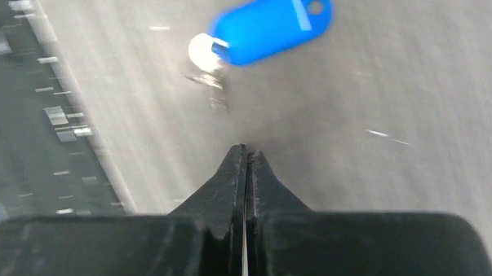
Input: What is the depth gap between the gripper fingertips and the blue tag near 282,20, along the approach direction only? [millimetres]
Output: Approximately 31 mm.
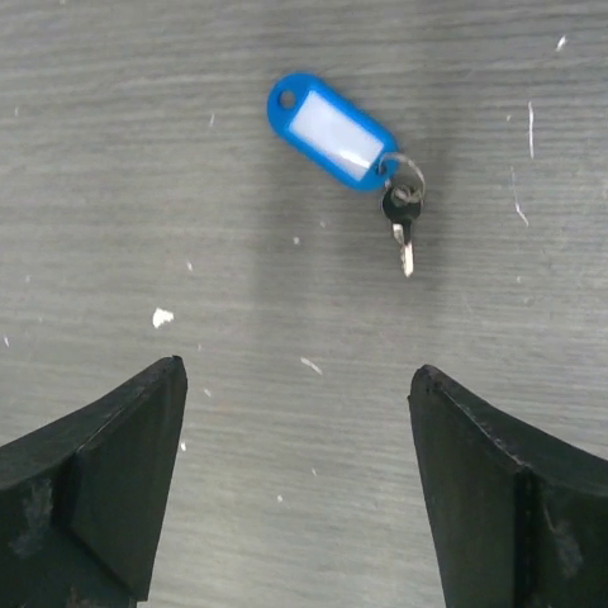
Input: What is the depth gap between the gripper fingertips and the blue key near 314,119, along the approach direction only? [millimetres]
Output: Approximately 81 mm.
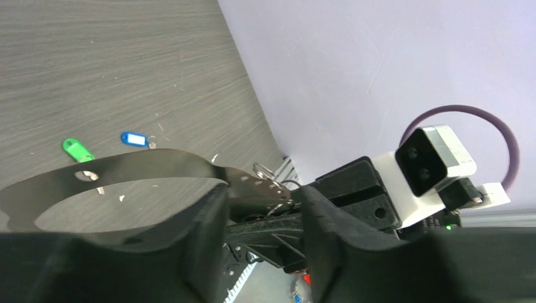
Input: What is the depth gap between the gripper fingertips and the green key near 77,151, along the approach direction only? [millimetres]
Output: Approximately 171 mm.
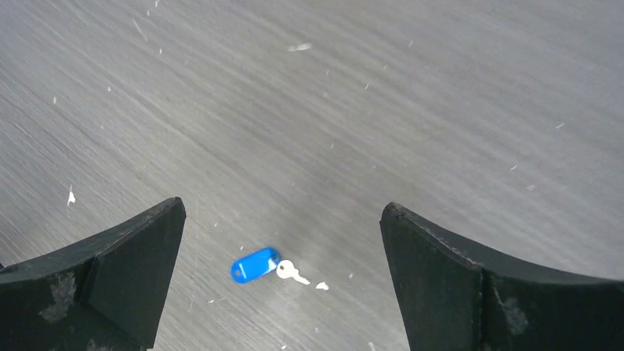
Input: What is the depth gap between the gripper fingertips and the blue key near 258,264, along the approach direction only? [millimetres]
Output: Approximately 51 mm.
